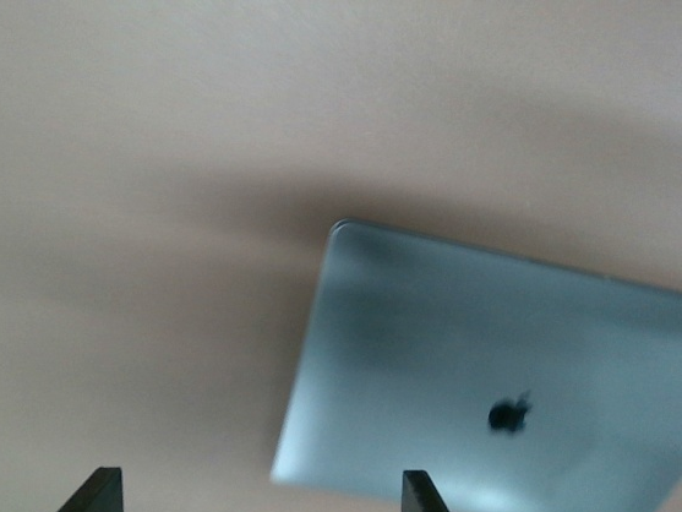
| the lid at (486,379) horizontal offset from tool tip | Right by 14.2 centimeters |
| the lid at (486,379) forward distance from tips along the gripper's axis | 15.9 centimeters |
